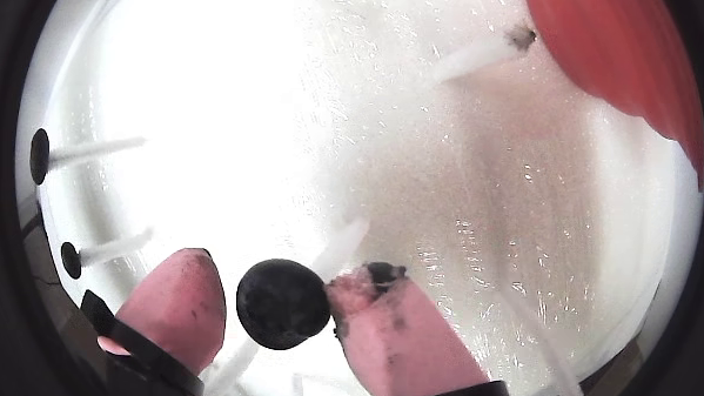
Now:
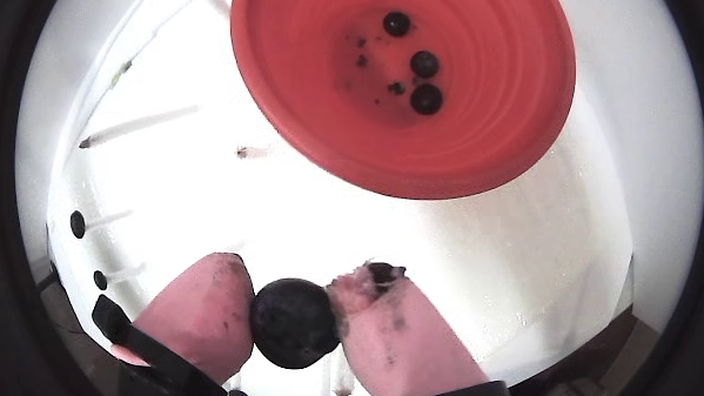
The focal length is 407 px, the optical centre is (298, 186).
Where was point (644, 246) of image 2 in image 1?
out of view
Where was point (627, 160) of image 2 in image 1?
out of view
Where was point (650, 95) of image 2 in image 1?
out of view
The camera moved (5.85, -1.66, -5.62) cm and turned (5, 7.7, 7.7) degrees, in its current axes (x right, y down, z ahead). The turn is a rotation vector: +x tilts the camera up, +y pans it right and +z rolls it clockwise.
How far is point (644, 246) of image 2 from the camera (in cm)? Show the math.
Same point in image 1: out of view, so can't triangulate
Estimated depth ≈ 16.0 cm
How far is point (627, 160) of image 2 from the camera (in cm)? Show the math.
Same point in image 1: out of view, so can't triangulate
Estimated depth ≈ 16.7 cm
